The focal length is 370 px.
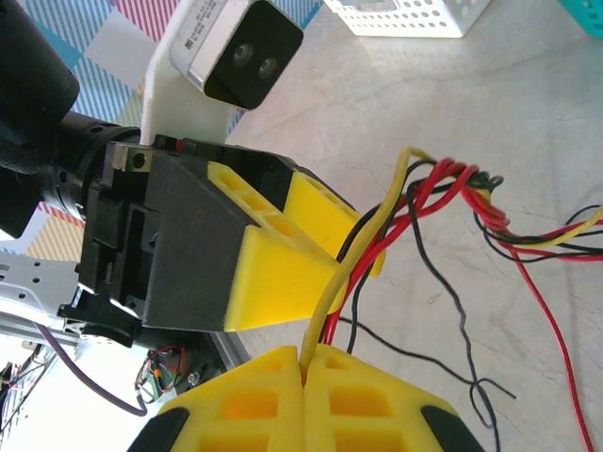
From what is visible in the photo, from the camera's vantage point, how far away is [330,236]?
0.590 feet

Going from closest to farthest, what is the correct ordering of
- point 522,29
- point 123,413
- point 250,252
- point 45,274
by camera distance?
point 250,252
point 522,29
point 45,274
point 123,413

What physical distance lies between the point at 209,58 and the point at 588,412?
257 mm

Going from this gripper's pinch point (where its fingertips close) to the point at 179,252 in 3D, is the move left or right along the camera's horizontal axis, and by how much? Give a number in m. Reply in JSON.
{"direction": "left", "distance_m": 0.038}

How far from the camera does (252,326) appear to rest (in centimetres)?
11.2

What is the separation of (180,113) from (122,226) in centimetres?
5.7

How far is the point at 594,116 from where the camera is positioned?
0.862 ft

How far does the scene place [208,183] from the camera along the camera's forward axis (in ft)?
0.38

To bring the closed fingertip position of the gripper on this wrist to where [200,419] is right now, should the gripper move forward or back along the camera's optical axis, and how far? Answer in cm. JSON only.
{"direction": "back", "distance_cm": 3.2}

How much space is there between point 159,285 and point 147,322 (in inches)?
0.57

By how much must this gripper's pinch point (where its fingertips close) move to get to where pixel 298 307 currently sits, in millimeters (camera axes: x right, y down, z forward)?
(-1, -10, 23)

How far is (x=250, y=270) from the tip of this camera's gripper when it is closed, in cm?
3.1

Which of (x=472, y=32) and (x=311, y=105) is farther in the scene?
(x=311, y=105)

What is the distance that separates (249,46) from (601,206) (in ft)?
0.74

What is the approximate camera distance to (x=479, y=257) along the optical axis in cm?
27.4

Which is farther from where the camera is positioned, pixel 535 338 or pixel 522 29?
pixel 522 29

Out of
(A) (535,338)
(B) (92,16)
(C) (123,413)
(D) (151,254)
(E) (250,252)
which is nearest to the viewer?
(E) (250,252)

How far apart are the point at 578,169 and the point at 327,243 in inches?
7.89

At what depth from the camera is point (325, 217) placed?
18.0 cm

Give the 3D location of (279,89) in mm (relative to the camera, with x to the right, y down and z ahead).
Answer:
(-30, -234, 628)

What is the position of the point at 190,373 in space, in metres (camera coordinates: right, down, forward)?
(-0.123, 0.169, 0.426)

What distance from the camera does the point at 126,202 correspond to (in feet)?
0.44

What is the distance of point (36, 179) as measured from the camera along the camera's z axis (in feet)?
0.61

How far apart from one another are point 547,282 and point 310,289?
0.20 meters

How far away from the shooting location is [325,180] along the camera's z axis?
436 mm

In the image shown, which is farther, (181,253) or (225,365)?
(225,365)

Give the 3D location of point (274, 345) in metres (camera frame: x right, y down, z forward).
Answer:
(-0.023, 0.119, 0.373)
